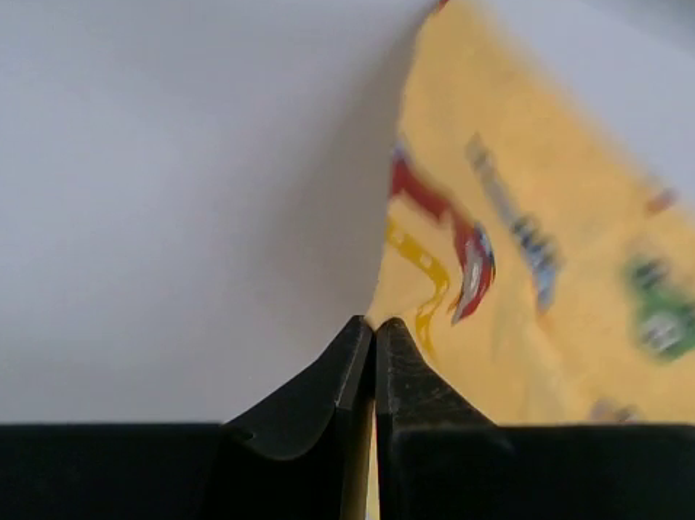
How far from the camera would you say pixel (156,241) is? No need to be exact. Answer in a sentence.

Seen from the camera, pixel (156,241) lies at a depth of 37 centimetres.

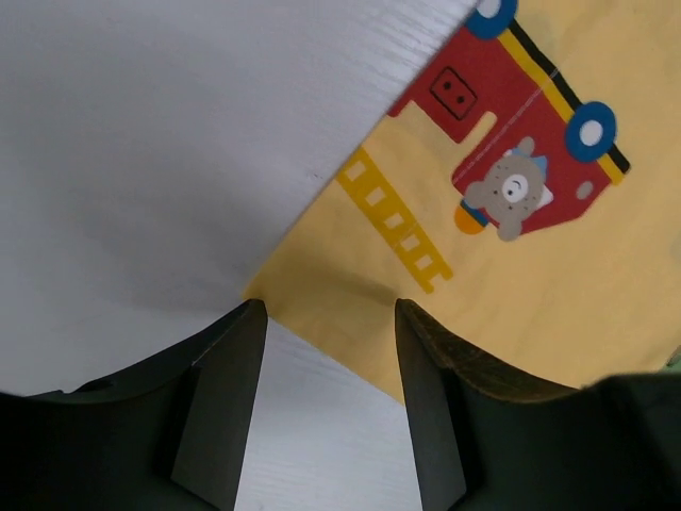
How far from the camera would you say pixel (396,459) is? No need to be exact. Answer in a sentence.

Seen from the camera, pixel (396,459) lies at a depth of 18 centimetres.

